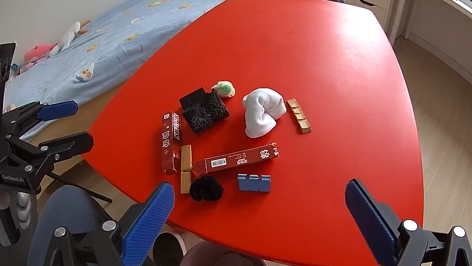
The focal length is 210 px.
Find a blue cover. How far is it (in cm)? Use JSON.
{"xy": [132, 18], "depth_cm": 89.9}
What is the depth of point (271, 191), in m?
0.203
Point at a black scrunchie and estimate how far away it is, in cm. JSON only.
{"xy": [206, 189], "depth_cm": 19.1}
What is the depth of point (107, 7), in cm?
111.3
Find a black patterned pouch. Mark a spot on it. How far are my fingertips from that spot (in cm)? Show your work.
Where the fingertips would meet: pixel (259, 181), depth ≈ 12.9 cm
Black patterned pouch: pixel (205, 112), depth ≈ 24.7 cm
Ahead = object depth - fingertip depth = 24.7 - 12.9 = 11.8 cm
Right of the fingertips ≈ -6.6 cm
Down from the fingertips ≈ -5.1 cm
Distance = sqrt(ahead^2 + right^2 + down^2) = sqrt(11.8^2 + (-6.6)^2 + (-5.1)^2) = 14.5 cm
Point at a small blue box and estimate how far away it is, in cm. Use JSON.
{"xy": [254, 183], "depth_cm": 19.6}
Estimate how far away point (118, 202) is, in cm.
67.0
